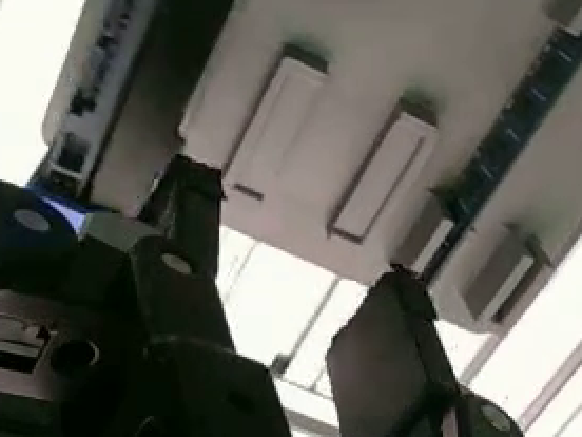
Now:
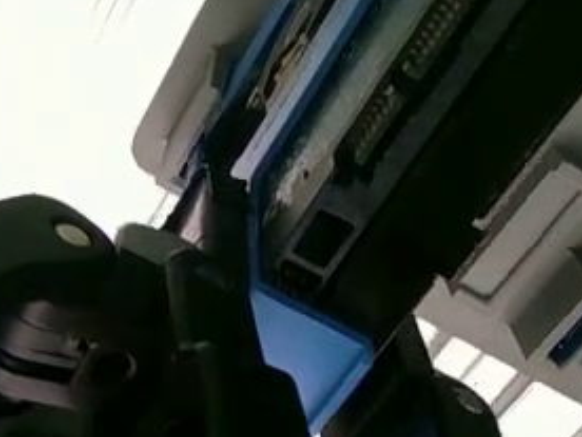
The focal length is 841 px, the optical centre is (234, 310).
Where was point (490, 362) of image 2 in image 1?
hidden
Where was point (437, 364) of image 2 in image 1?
[334, 304]
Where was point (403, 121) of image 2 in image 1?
[110, 71]
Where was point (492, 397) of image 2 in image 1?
hidden
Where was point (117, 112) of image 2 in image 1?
[25, 103]
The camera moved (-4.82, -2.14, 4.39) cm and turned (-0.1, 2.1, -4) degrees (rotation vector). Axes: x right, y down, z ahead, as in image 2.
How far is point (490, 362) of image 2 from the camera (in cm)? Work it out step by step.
Match in image 1: hidden, so can't triangulate
Depth ≈ 32.2 cm
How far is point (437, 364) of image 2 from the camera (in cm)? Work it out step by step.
Match in image 1: (334, 304)
Lens distortion: small
Without the rotation = (334, 304) rotated by (0.1, -2.1, 4) degrees = (303, 308)
Disparity in x = 303 − 437 = -134 px
Pixels from centre = 303 − 234 = 69 px
Depth = (focal length × move right − pixels from centre × move ahead) / disparity = (841 × (-4.82) − 69 × 4.39) / (-134) = (-4053.62 − 302.91) / (-134) = -4356.53 / (-134) = 32.5 cm
